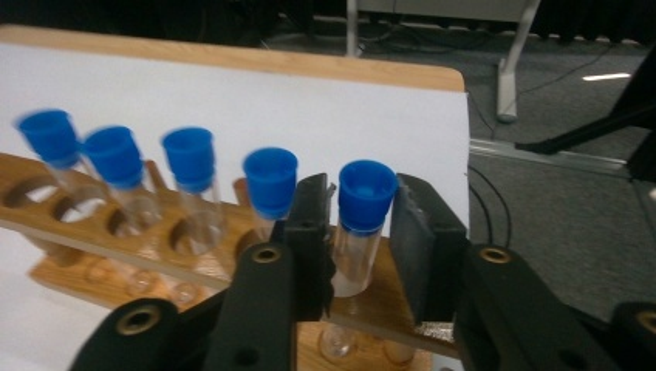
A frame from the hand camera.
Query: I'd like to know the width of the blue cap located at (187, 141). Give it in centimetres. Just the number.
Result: 1.4
